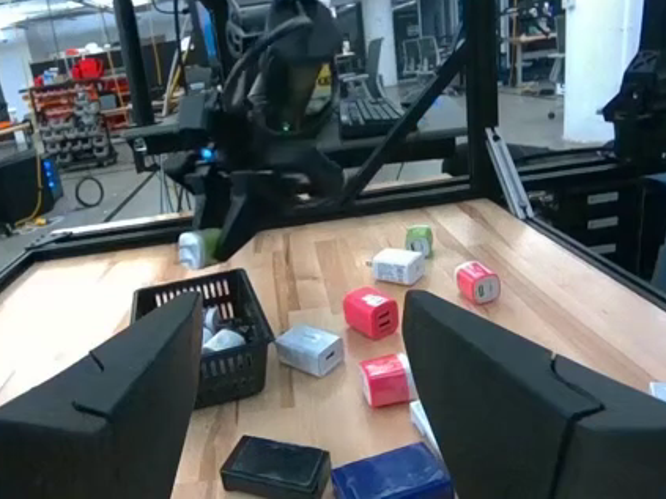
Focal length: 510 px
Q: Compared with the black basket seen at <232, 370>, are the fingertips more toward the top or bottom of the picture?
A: Top.
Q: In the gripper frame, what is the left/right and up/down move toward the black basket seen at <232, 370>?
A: Left 3 centimetres, then down 19 centimetres.
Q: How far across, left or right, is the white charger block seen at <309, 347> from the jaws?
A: Right 3 centimetres.
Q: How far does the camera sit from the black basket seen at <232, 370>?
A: 39 centimetres.
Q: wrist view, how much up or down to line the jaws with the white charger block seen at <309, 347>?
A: Down 19 centimetres.
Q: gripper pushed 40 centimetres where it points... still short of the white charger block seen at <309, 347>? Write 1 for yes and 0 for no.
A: 0
